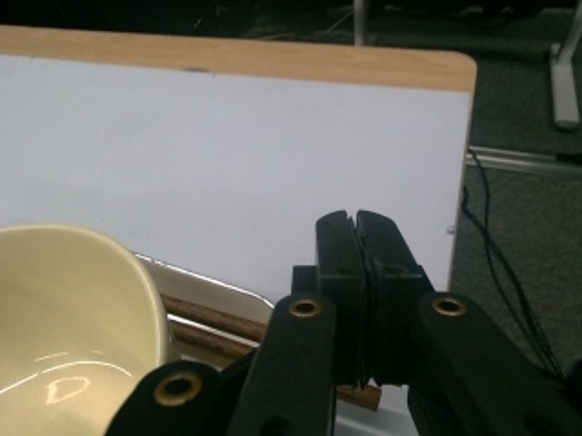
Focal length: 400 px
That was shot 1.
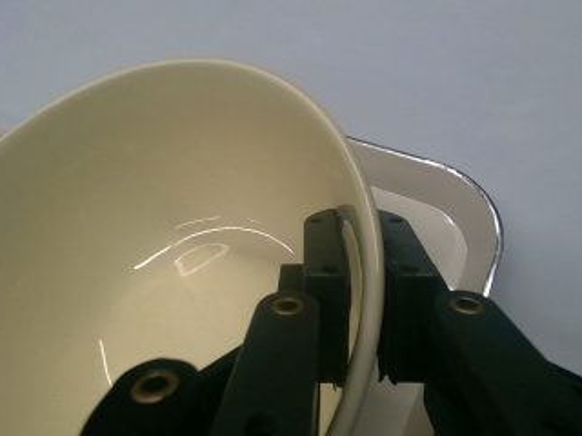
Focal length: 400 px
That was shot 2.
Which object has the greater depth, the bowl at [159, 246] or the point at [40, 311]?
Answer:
The bowl at [159, 246].
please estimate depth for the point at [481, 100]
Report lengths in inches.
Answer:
7.3 inches.
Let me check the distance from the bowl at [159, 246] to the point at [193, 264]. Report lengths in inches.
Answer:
0.7 inches.
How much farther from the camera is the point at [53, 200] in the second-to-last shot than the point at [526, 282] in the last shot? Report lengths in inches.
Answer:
4.5 inches.
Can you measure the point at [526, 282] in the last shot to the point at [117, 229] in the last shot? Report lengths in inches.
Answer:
6.4 inches.
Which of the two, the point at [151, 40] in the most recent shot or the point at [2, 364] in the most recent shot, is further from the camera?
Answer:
The point at [151, 40] in the most recent shot.
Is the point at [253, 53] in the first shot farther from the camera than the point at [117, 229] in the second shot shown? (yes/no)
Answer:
Yes.
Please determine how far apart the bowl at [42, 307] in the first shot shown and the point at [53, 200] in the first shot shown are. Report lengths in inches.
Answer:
4.8 inches.
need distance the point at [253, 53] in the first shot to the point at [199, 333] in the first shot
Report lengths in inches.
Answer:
11.9 inches.
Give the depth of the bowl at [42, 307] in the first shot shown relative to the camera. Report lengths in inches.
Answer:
5.9 inches.
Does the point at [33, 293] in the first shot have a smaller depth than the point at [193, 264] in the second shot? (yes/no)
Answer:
Yes.
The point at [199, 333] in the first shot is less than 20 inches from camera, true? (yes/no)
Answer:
Yes.
